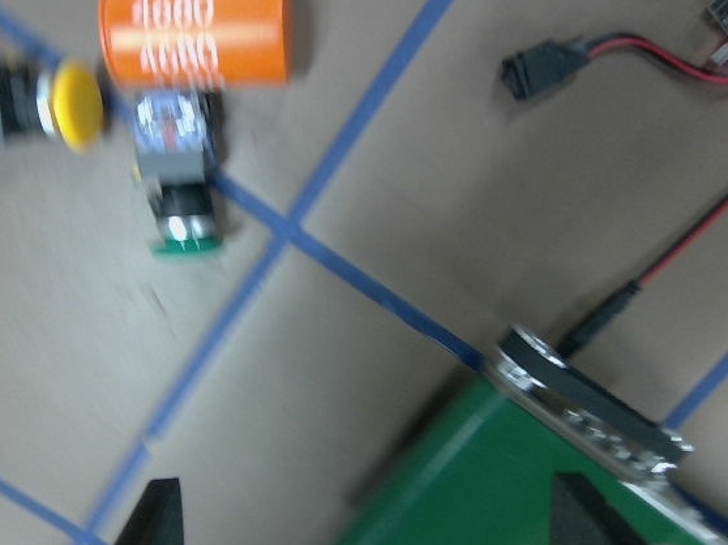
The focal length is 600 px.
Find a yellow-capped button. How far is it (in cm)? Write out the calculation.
Pixel: (77, 97)
Endpoints: (69, 61), (84, 149)
Size in the image = √((84 − 69)² + (149 − 61)²) = 89 px
Physical size ≈ 4.1 cm
Depth = focal length × physical size / size in the image = 600 × 4.1 / 89 = 27.6 cm
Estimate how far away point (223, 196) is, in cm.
32.5
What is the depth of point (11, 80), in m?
0.28
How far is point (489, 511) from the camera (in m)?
0.28
